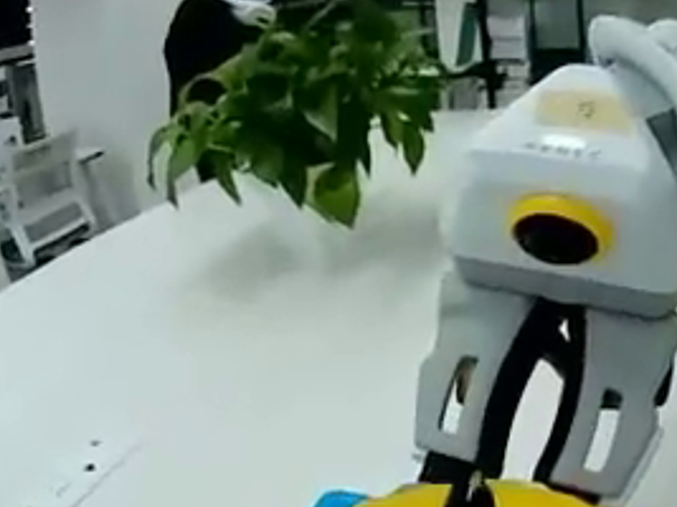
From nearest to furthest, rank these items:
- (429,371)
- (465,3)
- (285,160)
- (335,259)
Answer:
(429,371)
(285,160)
(335,259)
(465,3)

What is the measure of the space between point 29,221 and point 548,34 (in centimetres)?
525.1

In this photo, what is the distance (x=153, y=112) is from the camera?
3.036 m

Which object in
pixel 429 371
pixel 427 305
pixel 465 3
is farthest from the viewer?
pixel 465 3

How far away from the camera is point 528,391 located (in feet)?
1.300

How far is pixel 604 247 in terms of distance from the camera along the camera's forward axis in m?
0.121

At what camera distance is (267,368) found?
50.2 cm

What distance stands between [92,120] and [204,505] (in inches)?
126.25

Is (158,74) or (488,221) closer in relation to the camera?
(488,221)

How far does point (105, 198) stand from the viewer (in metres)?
2.904

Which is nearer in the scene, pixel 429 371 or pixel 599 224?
pixel 599 224

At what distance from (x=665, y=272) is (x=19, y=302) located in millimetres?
923

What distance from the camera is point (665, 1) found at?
443.5 centimetres

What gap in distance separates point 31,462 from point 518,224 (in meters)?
0.481

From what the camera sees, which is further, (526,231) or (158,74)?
(158,74)

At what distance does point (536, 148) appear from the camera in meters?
0.118

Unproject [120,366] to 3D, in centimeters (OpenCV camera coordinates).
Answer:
(-24.6, 12.1, 55.0)

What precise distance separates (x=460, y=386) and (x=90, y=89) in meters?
3.386

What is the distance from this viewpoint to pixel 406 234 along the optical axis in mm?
764

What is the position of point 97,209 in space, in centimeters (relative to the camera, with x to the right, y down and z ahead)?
(-139.7, -23.9, 284.6)

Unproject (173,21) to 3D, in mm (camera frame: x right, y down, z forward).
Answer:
(-538, -691, 1487)

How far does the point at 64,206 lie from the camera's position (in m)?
2.572

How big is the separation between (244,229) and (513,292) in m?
0.785
